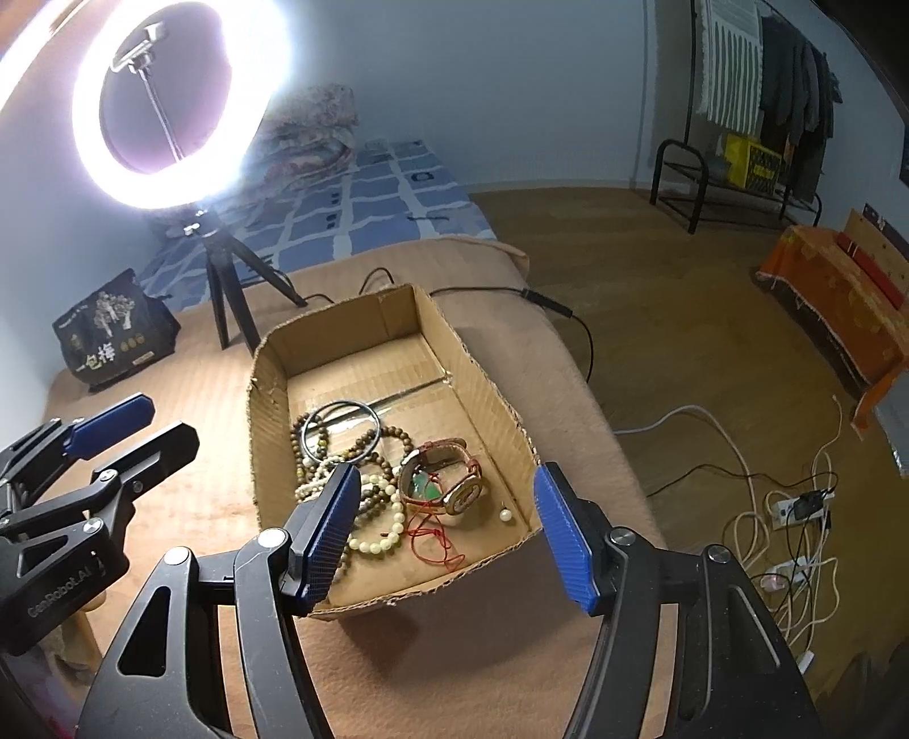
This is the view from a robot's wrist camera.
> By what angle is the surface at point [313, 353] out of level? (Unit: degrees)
80
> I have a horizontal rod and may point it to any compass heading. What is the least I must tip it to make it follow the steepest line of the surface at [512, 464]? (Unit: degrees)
80
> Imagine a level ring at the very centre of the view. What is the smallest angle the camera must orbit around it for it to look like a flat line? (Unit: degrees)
47
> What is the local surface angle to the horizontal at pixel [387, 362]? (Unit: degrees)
2
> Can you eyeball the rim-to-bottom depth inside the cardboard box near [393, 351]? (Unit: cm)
5.5
